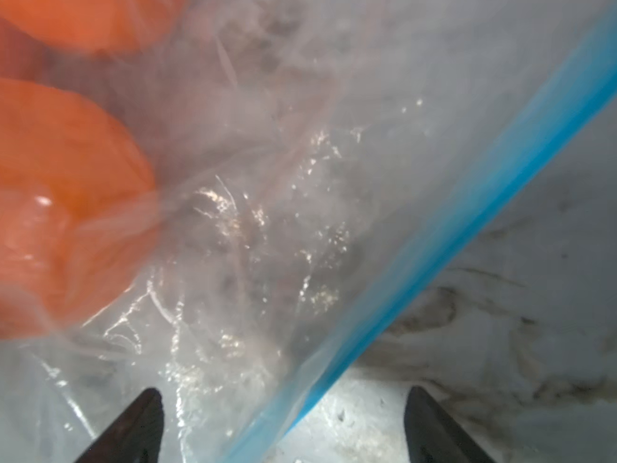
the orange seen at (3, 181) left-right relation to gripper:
left
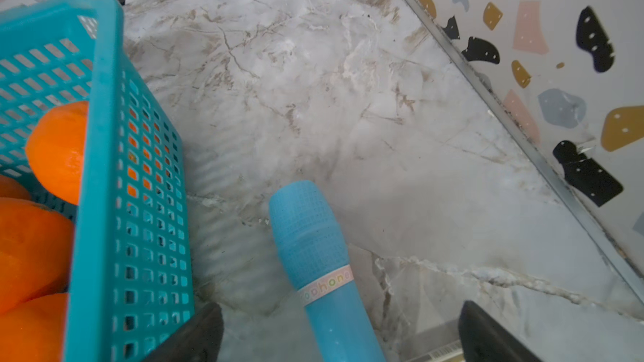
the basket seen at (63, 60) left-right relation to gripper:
left
